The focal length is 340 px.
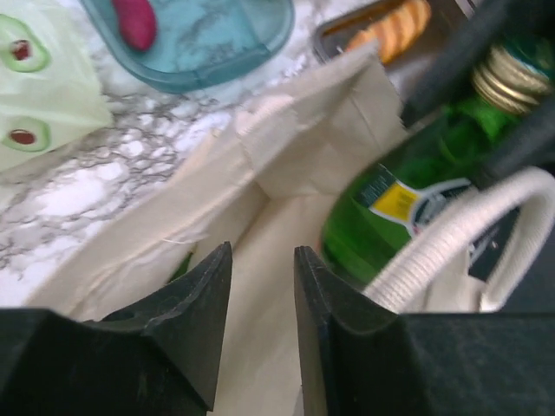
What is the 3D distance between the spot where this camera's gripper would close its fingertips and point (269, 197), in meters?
0.32

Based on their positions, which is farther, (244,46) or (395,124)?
(244,46)

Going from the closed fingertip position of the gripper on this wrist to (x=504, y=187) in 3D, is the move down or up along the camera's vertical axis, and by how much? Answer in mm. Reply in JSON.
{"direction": "up", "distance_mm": 28}

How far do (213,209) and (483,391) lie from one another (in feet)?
0.57

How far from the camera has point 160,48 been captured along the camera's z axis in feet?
1.62

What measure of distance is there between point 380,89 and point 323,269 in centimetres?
16.0

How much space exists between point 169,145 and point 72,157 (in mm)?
124

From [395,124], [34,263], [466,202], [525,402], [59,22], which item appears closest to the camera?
[525,402]

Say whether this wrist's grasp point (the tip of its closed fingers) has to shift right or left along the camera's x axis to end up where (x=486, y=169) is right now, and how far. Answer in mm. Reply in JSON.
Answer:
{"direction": "right", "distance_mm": 73}

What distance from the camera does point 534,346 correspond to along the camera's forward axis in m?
0.03

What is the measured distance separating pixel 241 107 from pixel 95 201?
0.793 feet

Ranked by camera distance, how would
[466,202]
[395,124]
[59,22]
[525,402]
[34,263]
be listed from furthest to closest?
[34,263]
[59,22]
[395,124]
[466,202]
[525,402]

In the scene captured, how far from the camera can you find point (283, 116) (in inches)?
7.65

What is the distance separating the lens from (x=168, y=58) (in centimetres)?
49.4

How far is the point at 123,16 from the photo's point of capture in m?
0.44

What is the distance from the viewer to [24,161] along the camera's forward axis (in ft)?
1.40

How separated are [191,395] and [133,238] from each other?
11.7 centimetres

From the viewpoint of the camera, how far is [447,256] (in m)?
0.12

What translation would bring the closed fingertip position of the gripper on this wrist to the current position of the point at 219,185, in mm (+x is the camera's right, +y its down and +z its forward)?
(-27, -33, 42)

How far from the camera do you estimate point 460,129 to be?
0.14m

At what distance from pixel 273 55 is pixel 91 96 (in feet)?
0.76

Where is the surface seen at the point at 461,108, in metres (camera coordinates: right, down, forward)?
(0.074, -0.042, 0.137)

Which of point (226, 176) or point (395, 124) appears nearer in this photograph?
point (226, 176)

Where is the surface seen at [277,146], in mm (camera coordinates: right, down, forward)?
(-1, -39, 203)

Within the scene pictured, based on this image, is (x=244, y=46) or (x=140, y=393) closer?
(x=140, y=393)

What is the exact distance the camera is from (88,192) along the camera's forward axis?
438 millimetres

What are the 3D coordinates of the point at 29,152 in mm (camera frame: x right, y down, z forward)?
(-284, -68, 381)
